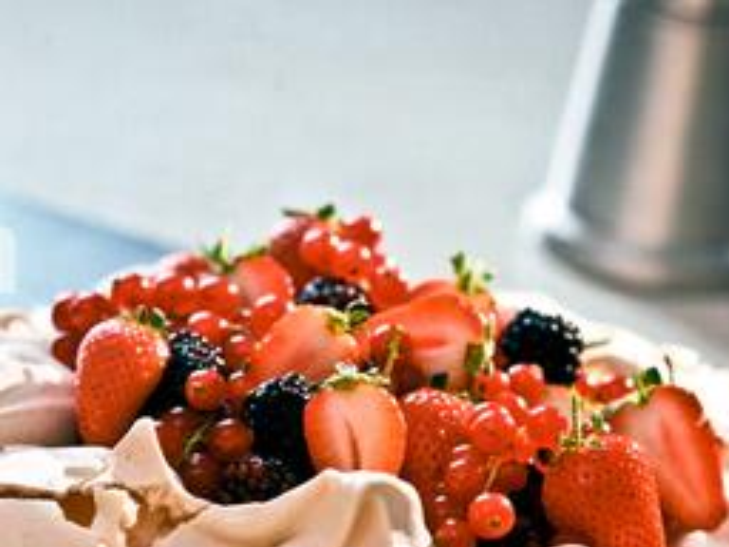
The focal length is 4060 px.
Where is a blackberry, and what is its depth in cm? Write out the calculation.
Position in the image: (257, 480)
Opposite edges: (220, 485), (300, 474)
Size in the image = √((300 − 220)² + (485 − 474)²) = 81 px
True size ≈ 1.9 cm
Depth = focal length × true size ÷ size in the image = 4060 × 1.9 ÷ 81 = 95.2 cm
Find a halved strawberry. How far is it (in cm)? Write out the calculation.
Position in the image: (679, 454)
Opposite edges: (653, 391), (713, 528)
Size in the image = √((713 − 653)² + (528 − 391)²) = 150 px
True size ≈ 3.6 cm
Depth = focal length × true size ÷ size in the image = 4060 × 3.6 ÷ 150 = 97.4 cm
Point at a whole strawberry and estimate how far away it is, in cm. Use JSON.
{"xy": [607, 499], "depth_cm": 94.9}
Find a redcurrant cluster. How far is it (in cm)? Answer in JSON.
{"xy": [494, 460], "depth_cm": 94.3}
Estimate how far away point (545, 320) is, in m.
0.997
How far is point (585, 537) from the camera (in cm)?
95.4
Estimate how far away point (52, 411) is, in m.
0.985
